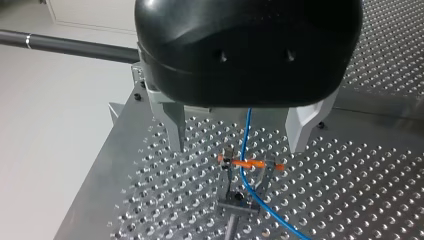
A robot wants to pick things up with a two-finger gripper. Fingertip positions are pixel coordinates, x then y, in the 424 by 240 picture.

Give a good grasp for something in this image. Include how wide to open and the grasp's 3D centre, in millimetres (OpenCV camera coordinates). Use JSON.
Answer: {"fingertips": [[202, 173], [291, 196]], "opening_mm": 60, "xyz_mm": [20, 36, 199]}

